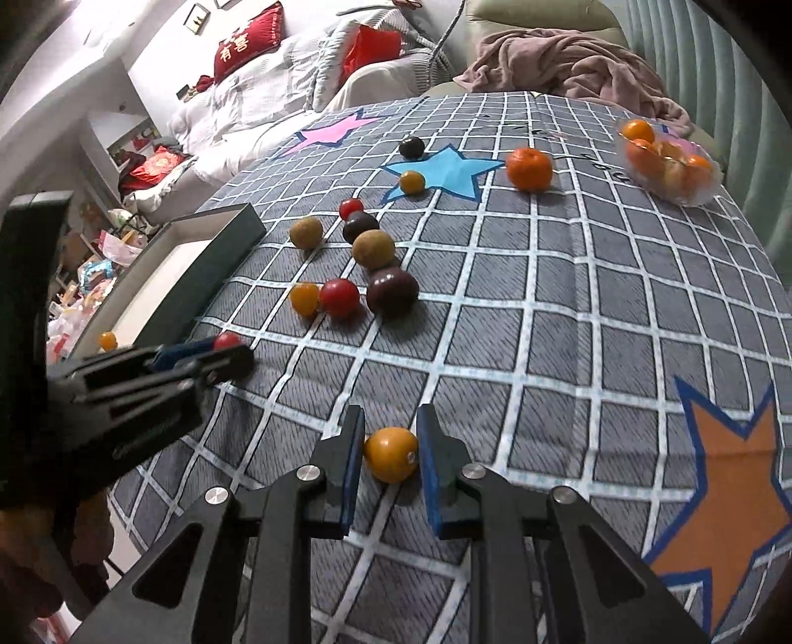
Approaching the tangerine at column 529, row 168 to sweep it over to the red tomato at column 226, row 338: come at it from the right or left, in camera terms?
Answer:
right
On a centred gripper, which side is a bumper pad against the tangerine at column 529, row 168 least needed, right or left?
Answer:
left
